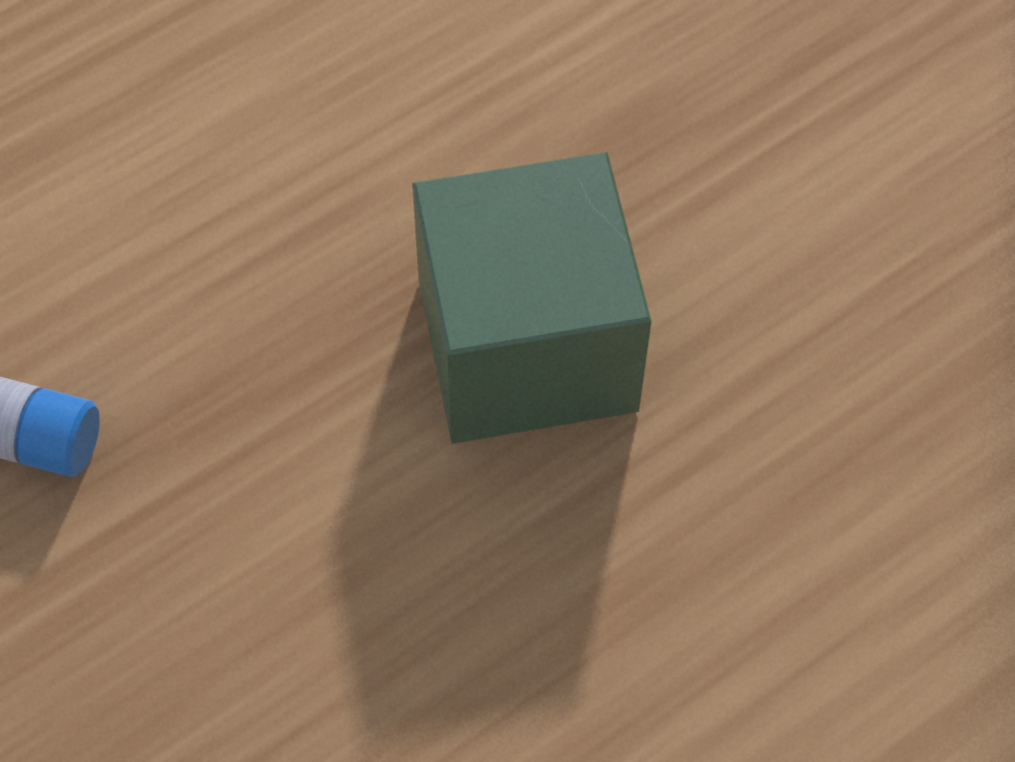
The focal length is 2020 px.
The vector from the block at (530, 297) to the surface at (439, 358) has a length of 3.0 cm.
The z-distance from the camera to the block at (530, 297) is 39.7 cm.
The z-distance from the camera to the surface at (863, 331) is 44.0 cm.
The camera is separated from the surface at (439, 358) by 41.7 cm.
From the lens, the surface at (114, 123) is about 46.5 cm away.
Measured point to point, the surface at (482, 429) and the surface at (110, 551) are 8.1 cm apart.
